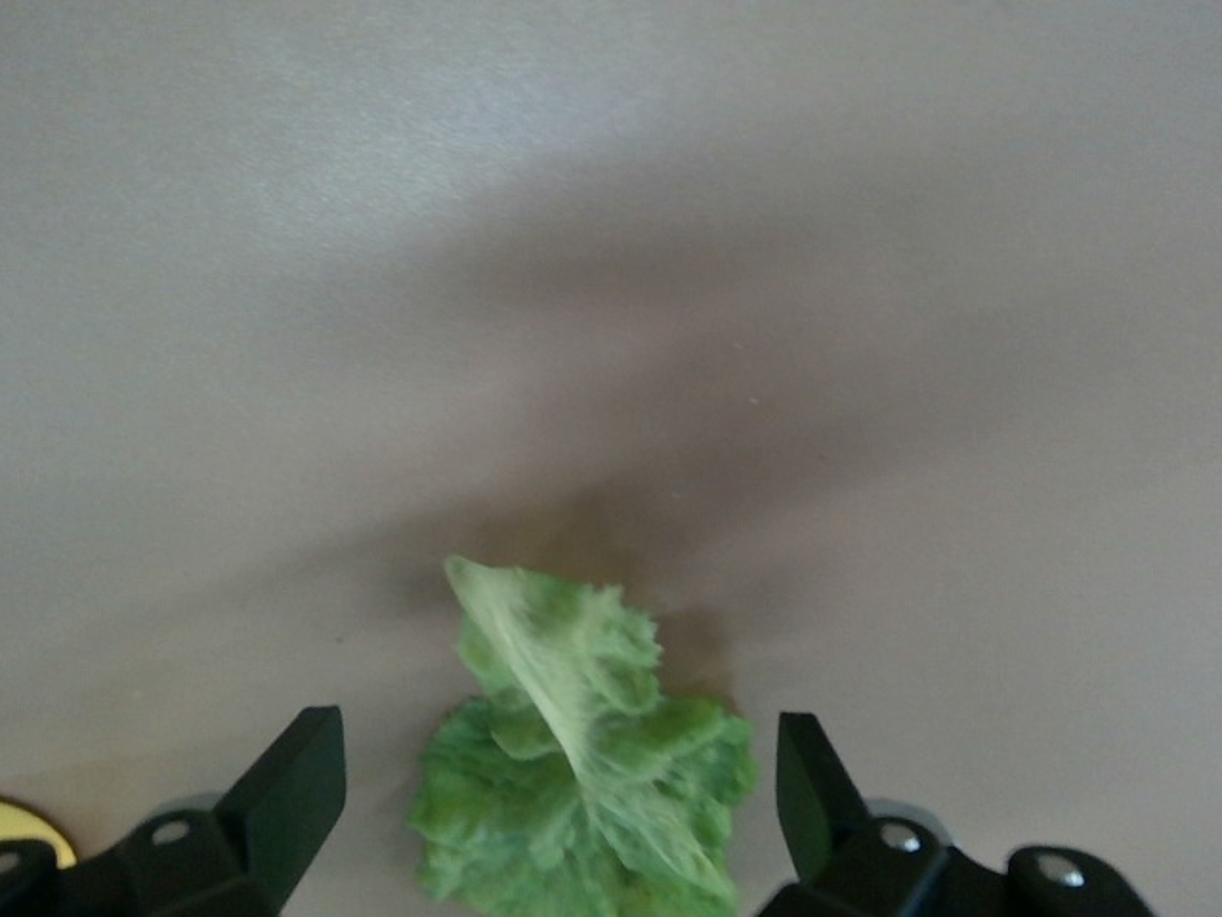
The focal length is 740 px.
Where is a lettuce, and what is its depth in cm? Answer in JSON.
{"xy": [579, 793], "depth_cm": 23.7}
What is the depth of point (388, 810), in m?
0.26
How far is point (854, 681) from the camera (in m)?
0.25
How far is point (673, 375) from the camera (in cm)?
20.9
